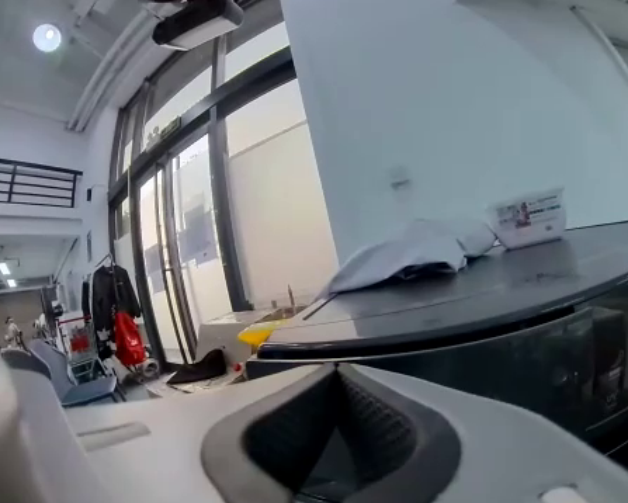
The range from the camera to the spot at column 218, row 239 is 165 cm.
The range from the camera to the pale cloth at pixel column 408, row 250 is 27 cm.
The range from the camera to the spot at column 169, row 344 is 205 cm.
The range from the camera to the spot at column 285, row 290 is 149 cm.
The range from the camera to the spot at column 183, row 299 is 185 cm.
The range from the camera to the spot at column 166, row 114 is 219 cm.
